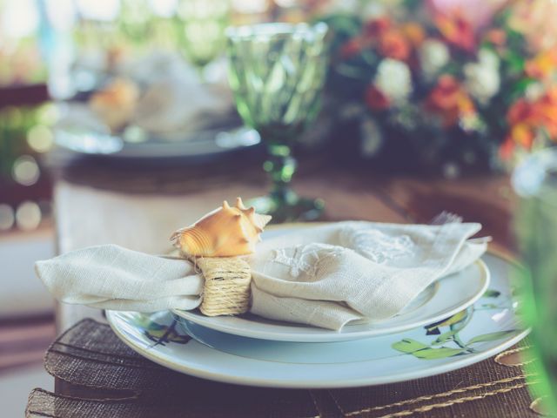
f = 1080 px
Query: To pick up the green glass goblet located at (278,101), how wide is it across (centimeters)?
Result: 7.9 cm
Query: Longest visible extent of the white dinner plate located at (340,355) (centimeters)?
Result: 23.1 cm
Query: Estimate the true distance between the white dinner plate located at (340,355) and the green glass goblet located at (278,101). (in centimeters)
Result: 45.7 cm
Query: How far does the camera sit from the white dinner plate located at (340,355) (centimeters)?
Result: 62.4 cm
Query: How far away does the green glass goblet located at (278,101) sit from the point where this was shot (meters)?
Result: 1.039 m
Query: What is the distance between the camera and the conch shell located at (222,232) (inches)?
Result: 25.9 in
